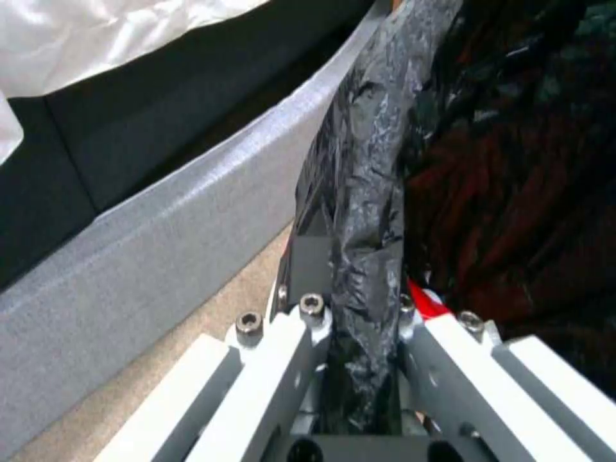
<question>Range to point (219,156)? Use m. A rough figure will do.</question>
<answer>0.46 m</answer>
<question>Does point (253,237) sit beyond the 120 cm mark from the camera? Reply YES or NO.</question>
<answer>NO</answer>
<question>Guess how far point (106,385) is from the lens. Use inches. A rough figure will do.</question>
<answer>18 in</answer>
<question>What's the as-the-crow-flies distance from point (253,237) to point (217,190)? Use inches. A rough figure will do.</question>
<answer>5 in</answer>
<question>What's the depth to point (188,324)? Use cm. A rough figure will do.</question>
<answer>51 cm</answer>
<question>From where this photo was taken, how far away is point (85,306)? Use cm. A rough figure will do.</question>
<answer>38 cm</answer>
